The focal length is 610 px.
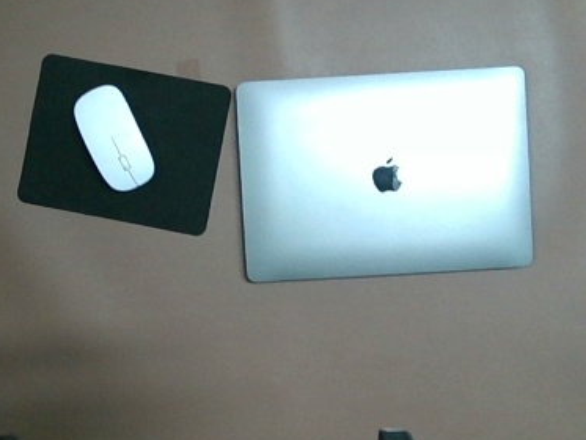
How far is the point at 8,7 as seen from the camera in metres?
0.625

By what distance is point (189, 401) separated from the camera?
0.652 metres

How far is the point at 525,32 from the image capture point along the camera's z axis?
2.168ft

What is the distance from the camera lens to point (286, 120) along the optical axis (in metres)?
0.643

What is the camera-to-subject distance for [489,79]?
2.155 ft

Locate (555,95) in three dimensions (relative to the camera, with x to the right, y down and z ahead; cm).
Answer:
(27.6, -13.2, 66.5)

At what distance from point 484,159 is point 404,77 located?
12.0 cm

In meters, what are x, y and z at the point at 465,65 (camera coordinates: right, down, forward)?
(0.181, -0.164, 0.658)

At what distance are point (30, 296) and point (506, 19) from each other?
1.929 ft

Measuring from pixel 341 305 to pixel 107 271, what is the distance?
0.254 meters

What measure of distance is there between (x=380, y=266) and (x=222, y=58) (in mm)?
277

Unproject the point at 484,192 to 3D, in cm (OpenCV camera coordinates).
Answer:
(20.0, -2.9, 65.9)

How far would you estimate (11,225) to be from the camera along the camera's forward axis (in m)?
0.634

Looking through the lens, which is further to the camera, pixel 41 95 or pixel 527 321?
pixel 527 321

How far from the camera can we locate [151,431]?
65.0 centimetres

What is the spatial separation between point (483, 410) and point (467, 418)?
19 mm

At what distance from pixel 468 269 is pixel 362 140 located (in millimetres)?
177

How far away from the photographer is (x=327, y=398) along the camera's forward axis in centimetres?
66.1

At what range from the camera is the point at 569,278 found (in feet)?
2.207
